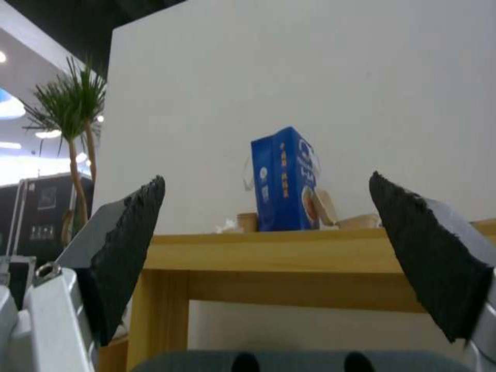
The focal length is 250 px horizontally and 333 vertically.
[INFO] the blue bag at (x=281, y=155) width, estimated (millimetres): 256
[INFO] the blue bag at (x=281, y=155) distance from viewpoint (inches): 39
